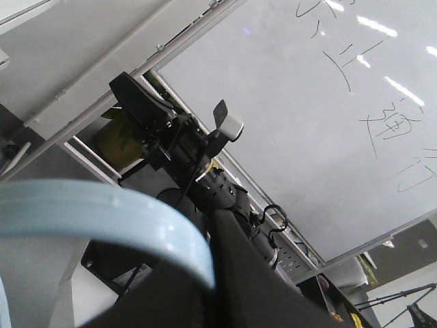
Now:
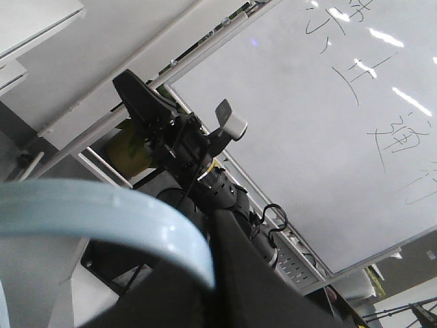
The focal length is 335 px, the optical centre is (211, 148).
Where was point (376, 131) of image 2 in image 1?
[368, 118]
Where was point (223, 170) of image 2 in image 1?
moved
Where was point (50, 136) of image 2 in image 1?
[36, 126]
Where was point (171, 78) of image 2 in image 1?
[158, 64]
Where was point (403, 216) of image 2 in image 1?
[395, 204]
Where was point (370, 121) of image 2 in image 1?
[362, 107]
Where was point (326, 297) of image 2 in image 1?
[318, 286]
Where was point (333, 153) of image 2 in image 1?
[325, 140]
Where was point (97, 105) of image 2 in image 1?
[84, 94]
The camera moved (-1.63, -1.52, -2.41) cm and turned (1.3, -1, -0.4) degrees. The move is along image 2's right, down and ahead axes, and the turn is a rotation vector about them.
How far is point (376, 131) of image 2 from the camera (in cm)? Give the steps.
In image 1: (368, 118)
Lens distortion: small
Corrected for the turn = (368, 118) rotated by (-1.3, 1, 0.4) degrees = (375, 127)
Parallax in y = 127 - 131 = -4 px, too small to triangulate
Depth ≈ 117.2 cm
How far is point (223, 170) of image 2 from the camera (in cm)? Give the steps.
In image 1: it moved, so can't triangulate
Depth ≈ 46.2 cm
